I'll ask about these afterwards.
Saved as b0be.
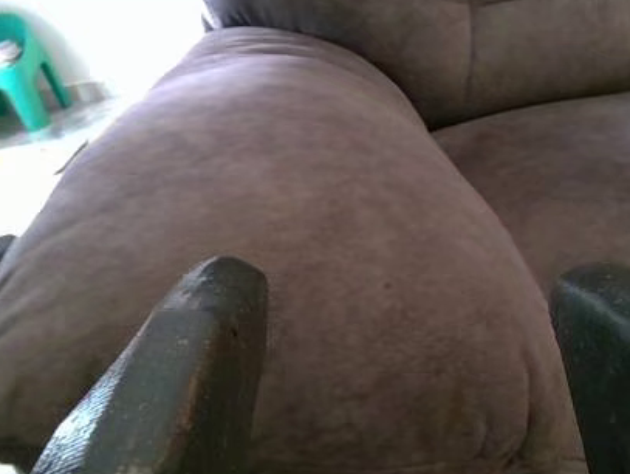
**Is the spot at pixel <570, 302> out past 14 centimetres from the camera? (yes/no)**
No.

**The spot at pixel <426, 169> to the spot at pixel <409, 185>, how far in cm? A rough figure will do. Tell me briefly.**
That's roughly 5 centimetres.

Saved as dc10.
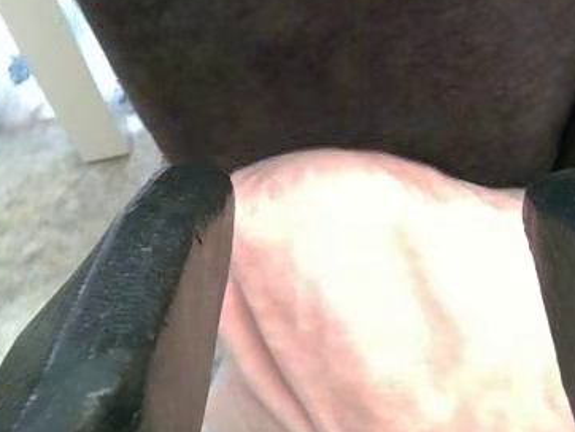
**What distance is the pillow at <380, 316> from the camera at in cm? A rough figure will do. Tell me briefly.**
24 centimetres.

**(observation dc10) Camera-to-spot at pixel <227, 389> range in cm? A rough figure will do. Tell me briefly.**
Maybe 30 centimetres.

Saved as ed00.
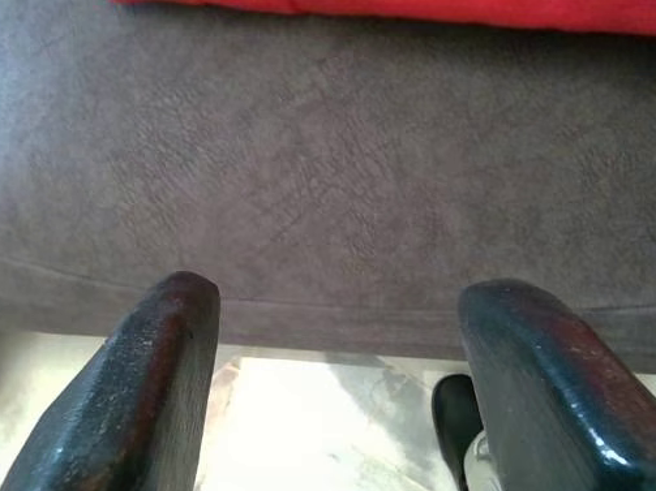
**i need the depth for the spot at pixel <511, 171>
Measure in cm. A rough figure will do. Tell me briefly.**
Maybe 23 centimetres.

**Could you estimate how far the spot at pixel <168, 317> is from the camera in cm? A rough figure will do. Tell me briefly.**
Somewhere near 7 centimetres.

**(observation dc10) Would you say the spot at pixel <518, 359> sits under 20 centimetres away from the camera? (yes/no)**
No.

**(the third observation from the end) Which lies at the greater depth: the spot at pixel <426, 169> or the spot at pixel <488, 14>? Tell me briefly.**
The spot at pixel <488, 14>, I'd say.

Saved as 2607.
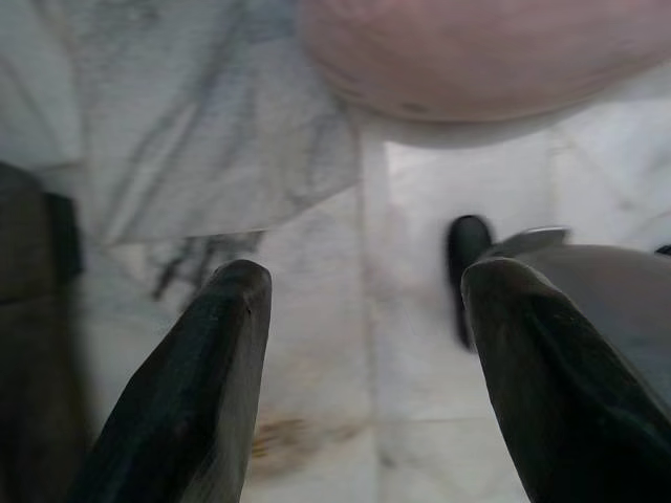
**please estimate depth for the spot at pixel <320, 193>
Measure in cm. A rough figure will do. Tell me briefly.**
Approximately 63 centimetres.

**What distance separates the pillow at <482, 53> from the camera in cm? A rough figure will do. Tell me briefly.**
About 35 centimetres from the camera.

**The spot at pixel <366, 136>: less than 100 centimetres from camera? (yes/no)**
Yes.

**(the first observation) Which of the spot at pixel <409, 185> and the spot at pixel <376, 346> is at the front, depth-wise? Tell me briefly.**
The spot at pixel <376, 346> is nearer.

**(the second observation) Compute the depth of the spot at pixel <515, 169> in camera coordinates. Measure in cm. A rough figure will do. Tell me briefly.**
Roughly 33 centimetres.

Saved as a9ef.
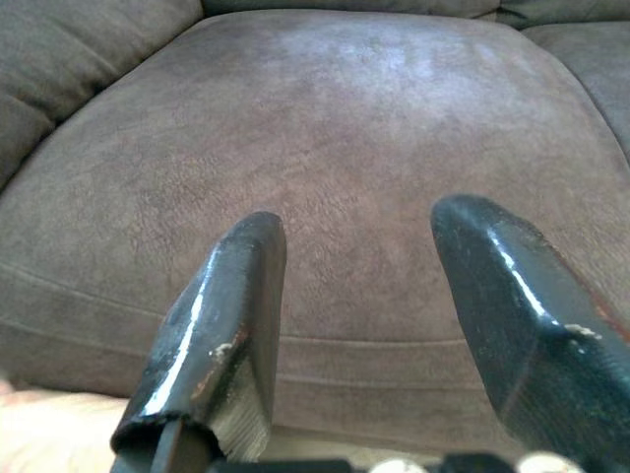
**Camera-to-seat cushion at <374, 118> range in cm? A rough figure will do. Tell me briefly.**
31 centimetres or so.

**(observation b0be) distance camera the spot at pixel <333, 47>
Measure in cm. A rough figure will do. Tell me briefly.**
69 centimetres from the camera.

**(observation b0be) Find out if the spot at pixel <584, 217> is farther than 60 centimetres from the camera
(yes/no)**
No.

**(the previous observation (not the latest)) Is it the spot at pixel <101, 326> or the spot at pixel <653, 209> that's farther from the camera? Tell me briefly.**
The spot at pixel <101, 326> is further away.

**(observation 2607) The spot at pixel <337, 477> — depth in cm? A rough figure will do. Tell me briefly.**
Maybe 68 centimetres.

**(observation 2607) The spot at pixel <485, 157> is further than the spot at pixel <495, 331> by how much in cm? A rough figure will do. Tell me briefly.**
Around 51 centimetres deeper.

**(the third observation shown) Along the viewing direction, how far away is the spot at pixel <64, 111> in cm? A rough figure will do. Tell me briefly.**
Depth: 26 centimetres.

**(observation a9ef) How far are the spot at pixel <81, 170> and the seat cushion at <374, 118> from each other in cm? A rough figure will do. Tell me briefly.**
Somewhere around 23 centimetres.

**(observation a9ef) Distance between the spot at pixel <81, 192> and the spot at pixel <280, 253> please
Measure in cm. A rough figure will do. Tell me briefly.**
It's about 26 centimetres.

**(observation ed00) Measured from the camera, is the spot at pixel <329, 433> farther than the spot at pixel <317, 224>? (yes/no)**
Yes.

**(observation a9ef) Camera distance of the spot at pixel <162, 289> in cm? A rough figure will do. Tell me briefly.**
About 26 centimetres.

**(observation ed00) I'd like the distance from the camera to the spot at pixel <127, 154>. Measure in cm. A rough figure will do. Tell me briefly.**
Roughly 26 centimetres.

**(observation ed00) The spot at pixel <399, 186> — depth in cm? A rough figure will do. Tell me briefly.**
About 24 centimetres.

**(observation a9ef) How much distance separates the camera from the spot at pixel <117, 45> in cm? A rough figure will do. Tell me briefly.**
Maybe 42 centimetres.

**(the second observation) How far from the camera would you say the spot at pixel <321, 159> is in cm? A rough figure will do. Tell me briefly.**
The spot at pixel <321, 159> sits about 26 centimetres away.

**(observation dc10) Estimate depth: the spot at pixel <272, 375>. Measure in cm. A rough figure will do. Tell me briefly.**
Approximately 26 centimetres.

